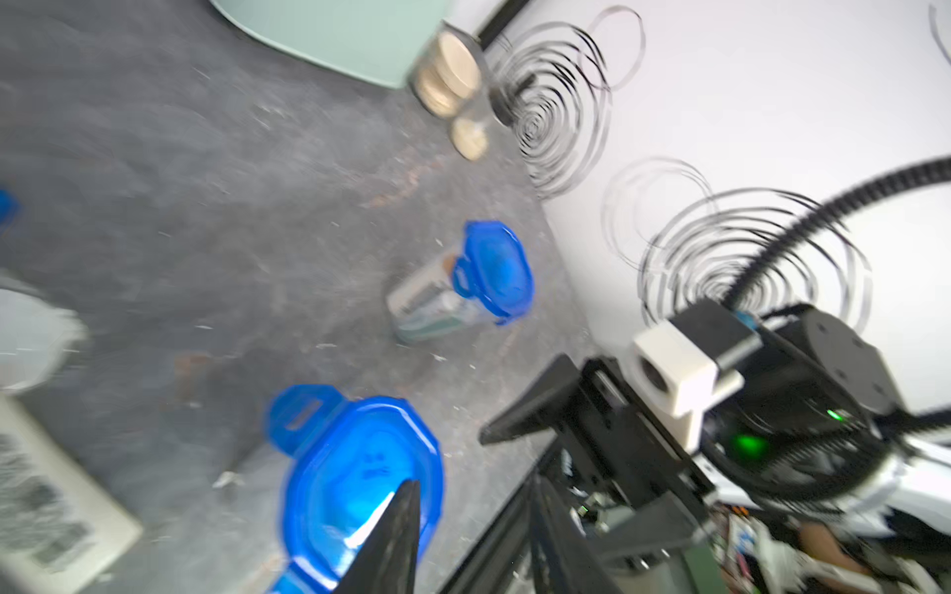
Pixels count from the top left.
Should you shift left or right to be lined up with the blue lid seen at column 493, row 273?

right

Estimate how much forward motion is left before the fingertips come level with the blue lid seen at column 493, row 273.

196 millimeters

